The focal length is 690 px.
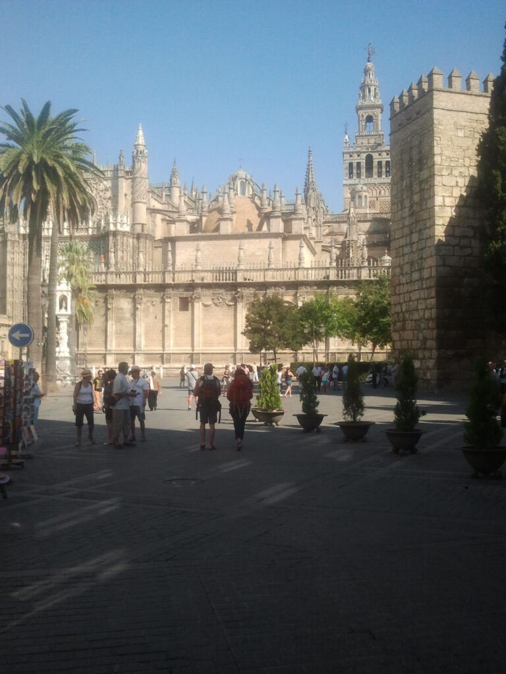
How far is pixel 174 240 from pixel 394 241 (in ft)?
117

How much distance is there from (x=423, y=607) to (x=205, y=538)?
2.27m

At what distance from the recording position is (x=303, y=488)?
833 centimetres

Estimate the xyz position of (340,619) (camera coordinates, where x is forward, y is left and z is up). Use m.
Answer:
(4.07, -0.52, -1.66)

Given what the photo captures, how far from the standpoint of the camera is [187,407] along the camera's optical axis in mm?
24312

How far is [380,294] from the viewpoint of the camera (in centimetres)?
3981

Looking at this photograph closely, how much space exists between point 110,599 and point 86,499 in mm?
3392

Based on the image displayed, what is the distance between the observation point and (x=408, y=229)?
2484 centimetres

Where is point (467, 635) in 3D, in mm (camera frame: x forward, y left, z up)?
(3816, -1181, -1646)

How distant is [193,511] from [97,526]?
41.3 inches

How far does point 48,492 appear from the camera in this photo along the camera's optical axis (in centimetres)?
821

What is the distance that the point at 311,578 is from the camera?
4848 mm

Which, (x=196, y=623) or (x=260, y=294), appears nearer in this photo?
(x=196, y=623)

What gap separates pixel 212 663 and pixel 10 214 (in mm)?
26283

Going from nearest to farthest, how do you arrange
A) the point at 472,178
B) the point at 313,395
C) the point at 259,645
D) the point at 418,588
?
1. the point at 259,645
2. the point at 418,588
3. the point at 313,395
4. the point at 472,178

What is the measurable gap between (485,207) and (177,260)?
124 ft

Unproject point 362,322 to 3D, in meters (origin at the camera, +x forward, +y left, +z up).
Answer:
(40.12, -6.31, 0.86)

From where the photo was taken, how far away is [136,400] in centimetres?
1364

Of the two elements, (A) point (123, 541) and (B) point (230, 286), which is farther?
(B) point (230, 286)

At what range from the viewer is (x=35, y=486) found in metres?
8.67

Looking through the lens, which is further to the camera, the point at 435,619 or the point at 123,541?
the point at 123,541

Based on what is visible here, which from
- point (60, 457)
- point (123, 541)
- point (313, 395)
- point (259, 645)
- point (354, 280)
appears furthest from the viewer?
point (354, 280)

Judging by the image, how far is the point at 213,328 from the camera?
5088cm
